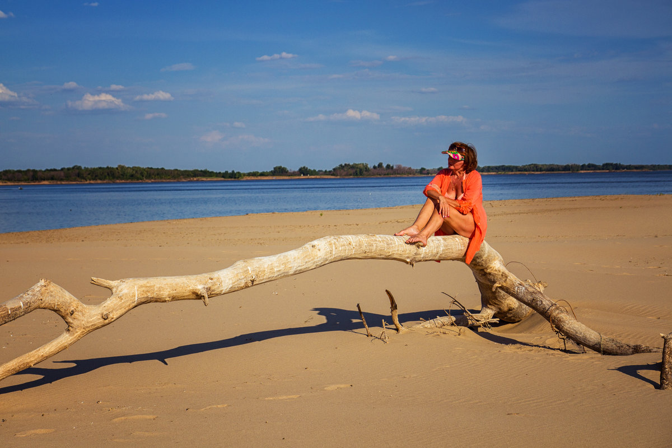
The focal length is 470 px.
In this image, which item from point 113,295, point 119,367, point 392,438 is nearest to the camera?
point 392,438

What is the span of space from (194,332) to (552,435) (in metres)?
5.12

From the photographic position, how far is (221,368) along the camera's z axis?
5.24 meters

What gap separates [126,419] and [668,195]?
133 ft

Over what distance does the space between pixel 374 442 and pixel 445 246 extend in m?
2.79

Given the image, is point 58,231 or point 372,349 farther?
point 58,231

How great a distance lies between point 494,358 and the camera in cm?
529

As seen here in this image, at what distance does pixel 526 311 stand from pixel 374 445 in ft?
15.1

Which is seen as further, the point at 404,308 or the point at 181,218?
the point at 181,218

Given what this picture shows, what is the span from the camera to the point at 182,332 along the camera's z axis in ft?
23.1

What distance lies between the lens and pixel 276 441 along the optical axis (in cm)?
344

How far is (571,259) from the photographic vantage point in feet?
39.5

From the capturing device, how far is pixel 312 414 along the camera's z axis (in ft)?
12.8

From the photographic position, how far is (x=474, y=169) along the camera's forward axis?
6.14 metres

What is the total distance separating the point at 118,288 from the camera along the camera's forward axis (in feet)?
13.8

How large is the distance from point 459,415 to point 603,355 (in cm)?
252

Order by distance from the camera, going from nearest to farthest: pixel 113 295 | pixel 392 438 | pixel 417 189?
1. pixel 392 438
2. pixel 113 295
3. pixel 417 189

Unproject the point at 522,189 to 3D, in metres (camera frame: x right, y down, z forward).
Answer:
(24.67, -4.55, 62.44)

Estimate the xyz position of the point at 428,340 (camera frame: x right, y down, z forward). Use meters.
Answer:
(1.18, 1.48, 6.01)

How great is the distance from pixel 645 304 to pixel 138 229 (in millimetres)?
20384

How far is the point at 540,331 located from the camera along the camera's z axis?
22.4ft

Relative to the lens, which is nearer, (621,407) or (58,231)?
(621,407)

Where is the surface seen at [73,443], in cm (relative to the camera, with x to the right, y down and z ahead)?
(-190, 159, 342)
